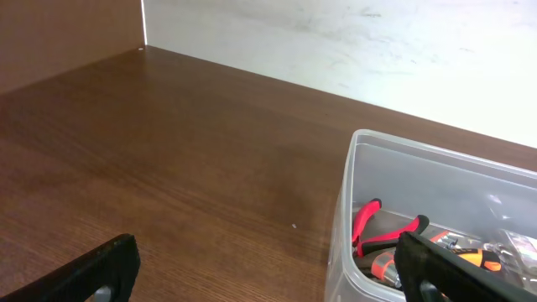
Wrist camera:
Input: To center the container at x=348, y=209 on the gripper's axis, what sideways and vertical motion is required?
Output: Shift 6.0 cm to the right and 5.5 cm down.
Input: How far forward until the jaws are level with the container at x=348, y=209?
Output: 9.2 cm in the pointing direction.
